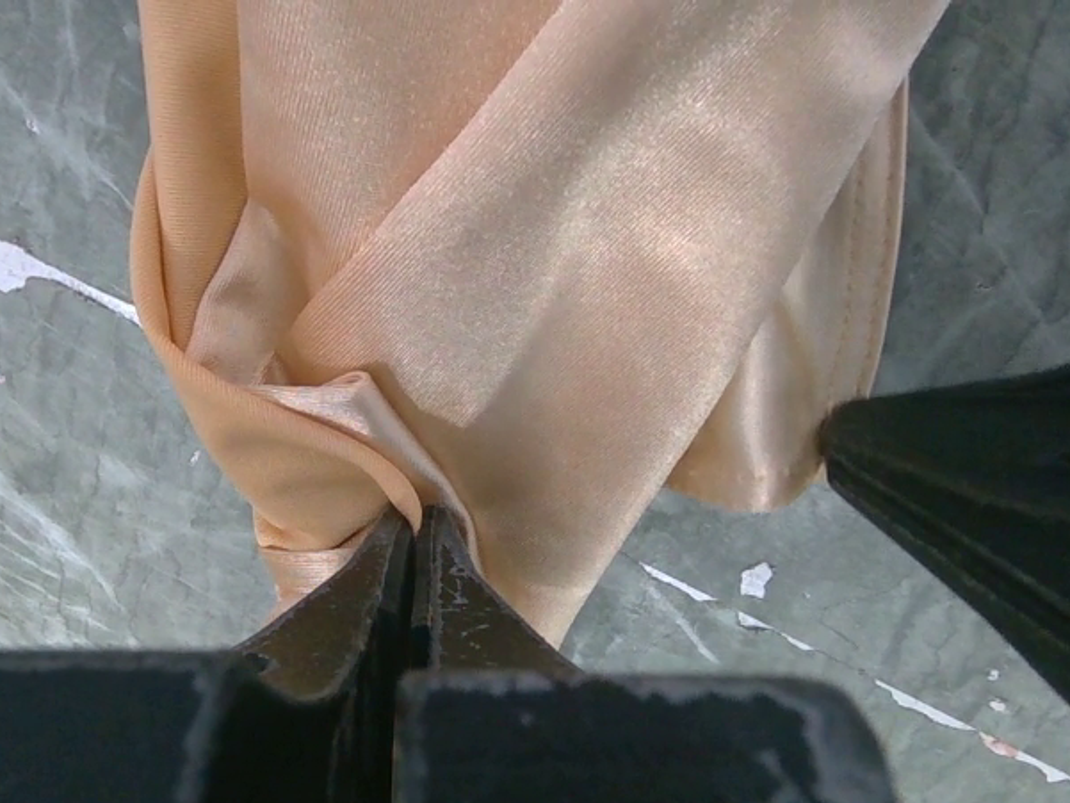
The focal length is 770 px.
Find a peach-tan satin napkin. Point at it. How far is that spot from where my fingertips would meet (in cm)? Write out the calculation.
Where the fingertips would meet: at (420, 522), depth ≈ 14.9 cm
Peach-tan satin napkin: at (518, 214), depth ≈ 11.5 cm
Forward = object depth - fingertip depth = 11.5 - 14.9 = -3.4 cm
Right of the fingertips ≈ 1.6 cm
Down from the fingertips ≈ -5.0 cm
Distance = √(forward² + right² + down²) = √((-3.4)² + 1.6² + (-5.0)²) = 6.3 cm
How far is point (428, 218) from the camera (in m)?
0.117
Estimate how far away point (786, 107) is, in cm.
10.6
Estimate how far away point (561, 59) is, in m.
0.105
